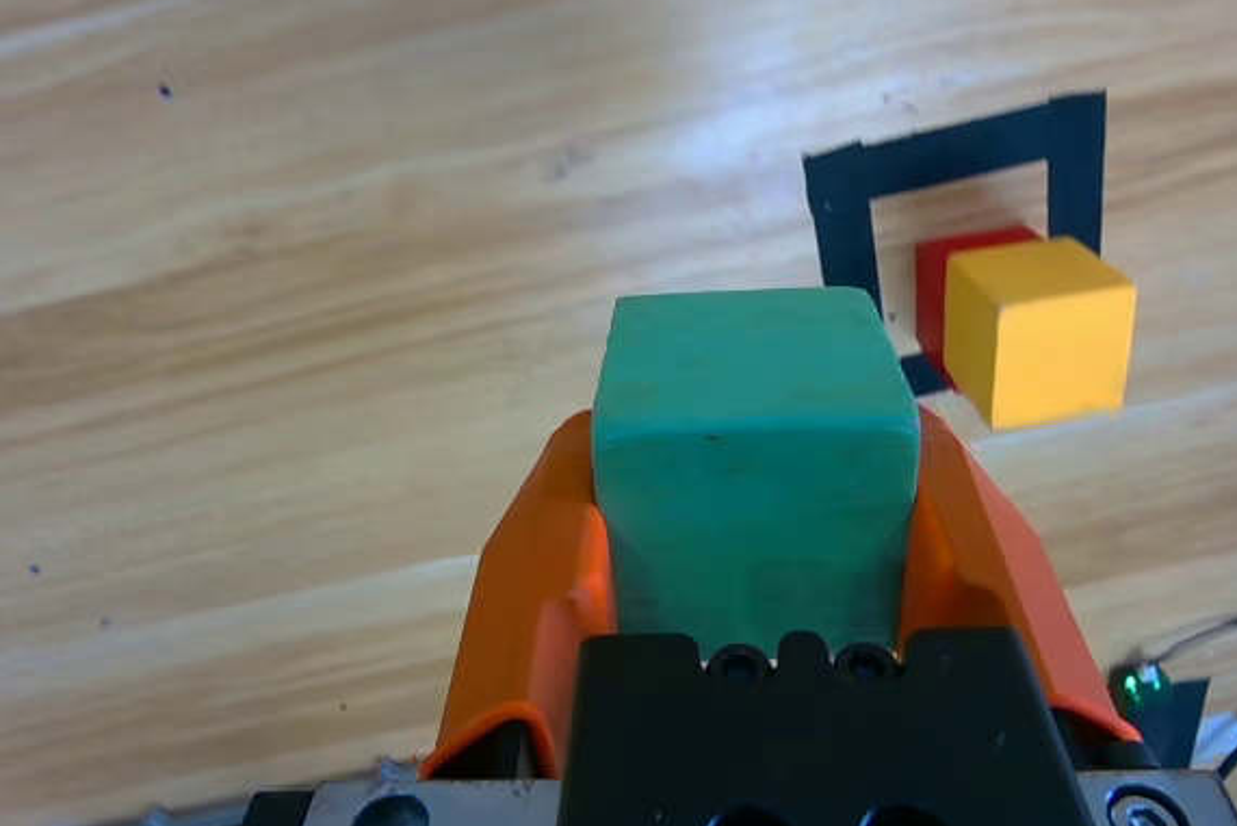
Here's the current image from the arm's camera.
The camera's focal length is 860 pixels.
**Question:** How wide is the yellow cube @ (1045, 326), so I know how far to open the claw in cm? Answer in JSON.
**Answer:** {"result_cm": 5.4}

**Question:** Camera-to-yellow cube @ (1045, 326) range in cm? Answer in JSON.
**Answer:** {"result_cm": 22.9}

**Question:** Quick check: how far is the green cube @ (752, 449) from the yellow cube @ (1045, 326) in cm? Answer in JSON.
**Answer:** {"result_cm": 15.2}

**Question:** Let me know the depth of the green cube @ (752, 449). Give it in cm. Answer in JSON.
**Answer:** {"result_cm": 10.6}

